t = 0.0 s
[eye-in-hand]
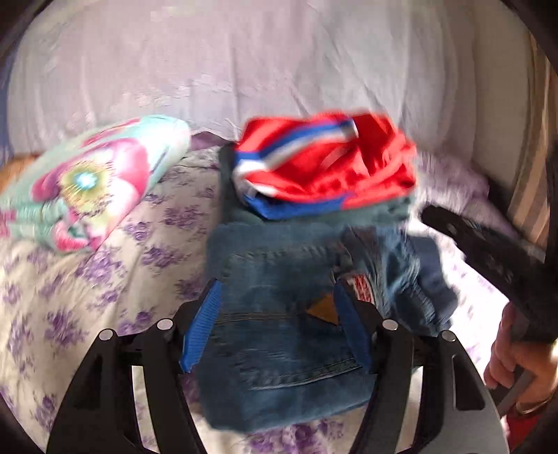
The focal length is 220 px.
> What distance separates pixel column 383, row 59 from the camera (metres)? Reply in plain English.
Looks like 0.392 metres.
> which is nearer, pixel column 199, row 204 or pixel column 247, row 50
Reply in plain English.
Pixel column 199, row 204 is closest.
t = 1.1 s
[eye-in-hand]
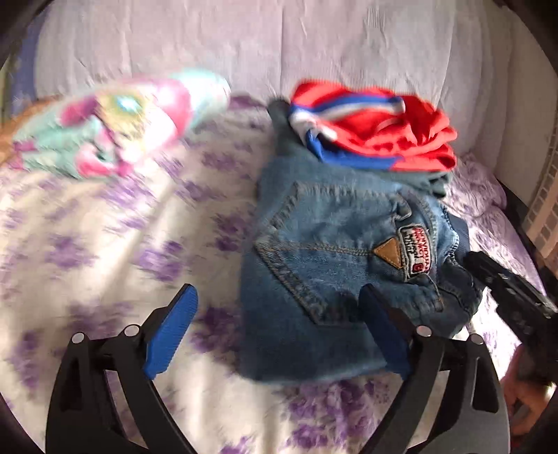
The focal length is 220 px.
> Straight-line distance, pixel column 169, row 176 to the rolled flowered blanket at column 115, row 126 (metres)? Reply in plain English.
That's roughly 0.100 metres.
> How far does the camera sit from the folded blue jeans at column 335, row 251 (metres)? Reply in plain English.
That's 0.133 metres.
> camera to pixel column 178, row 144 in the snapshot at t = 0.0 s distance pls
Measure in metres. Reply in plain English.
It's about 0.447 metres away.
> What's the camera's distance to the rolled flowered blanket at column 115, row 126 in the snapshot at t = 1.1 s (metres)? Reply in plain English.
0.172 metres from the camera.
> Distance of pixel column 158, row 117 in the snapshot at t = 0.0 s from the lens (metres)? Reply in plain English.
It's about 0.436 metres away.
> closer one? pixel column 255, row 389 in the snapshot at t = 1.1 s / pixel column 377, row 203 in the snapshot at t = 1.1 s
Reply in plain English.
Pixel column 255, row 389 in the snapshot at t = 1.1 s, it seems.
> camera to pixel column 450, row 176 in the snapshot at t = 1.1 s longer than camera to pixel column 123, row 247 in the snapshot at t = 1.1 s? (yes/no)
yes
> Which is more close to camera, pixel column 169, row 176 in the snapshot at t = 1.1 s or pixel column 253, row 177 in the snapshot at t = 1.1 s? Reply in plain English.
The closer one is pixel column 169, row 176 in the snapshot at t = 1.1 s.
